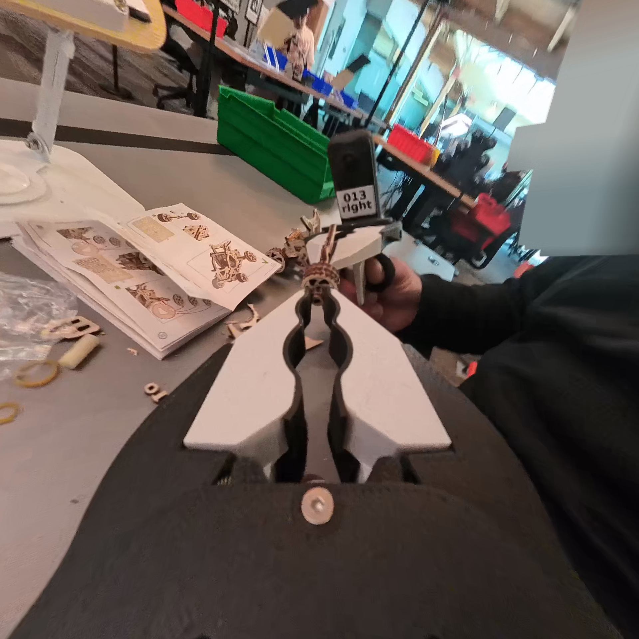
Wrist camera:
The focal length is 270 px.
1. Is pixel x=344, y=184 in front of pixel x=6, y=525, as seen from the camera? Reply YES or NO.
NO
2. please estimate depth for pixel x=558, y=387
About 8.0 inches
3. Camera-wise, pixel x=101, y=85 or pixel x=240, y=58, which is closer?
Pixel x=240, y=58
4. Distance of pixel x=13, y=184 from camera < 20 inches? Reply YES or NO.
YES
